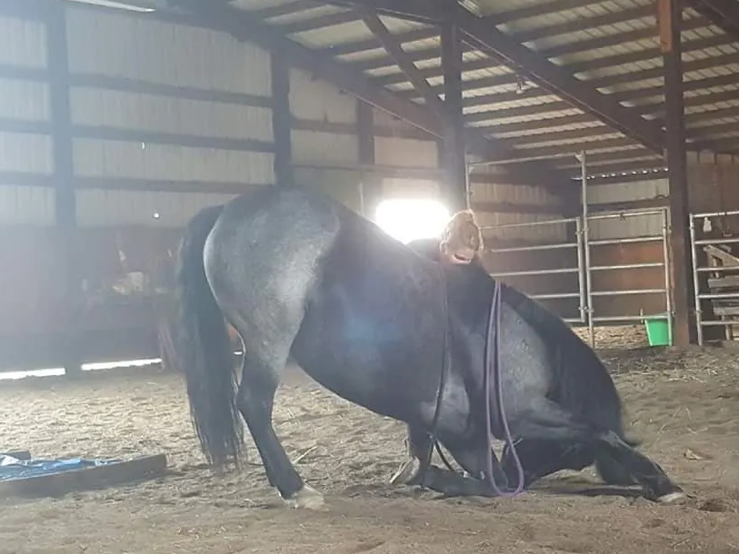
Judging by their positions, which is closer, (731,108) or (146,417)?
(146,417)

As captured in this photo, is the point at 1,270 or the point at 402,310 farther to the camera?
the point at 1,270

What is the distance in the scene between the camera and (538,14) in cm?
1153

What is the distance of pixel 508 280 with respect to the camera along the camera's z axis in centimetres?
1600

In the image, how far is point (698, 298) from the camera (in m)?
9.81

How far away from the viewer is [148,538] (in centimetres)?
308

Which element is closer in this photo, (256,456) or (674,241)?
(256,456)

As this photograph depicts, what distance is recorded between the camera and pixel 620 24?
11741 millimetres

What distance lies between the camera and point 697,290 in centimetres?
990

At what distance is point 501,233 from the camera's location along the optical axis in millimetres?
16648

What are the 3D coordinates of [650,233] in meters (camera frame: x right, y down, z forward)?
(4.83, -0.74, 17.41)

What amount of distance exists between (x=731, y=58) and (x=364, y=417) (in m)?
8.46

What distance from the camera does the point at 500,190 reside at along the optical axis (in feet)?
55.3

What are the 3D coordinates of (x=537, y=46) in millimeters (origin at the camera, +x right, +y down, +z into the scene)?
(2111, -2893, 12694)

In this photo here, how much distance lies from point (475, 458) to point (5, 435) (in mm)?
3614

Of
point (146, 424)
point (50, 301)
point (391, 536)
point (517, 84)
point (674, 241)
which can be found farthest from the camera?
point (517, 84)

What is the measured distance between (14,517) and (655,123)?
42.2 ft

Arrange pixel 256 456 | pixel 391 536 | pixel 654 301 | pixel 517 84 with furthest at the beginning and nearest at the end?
1. pixel 654 301
2. pixel 517 84
3. pixel 256 456
4. pixel 391 536

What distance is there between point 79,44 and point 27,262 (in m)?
2.62

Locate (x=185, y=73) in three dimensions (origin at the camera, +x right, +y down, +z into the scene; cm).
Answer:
(-229, -254, 1257)

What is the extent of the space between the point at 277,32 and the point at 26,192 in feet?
13.4

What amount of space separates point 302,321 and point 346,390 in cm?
31

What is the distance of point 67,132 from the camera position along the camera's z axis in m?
11.4
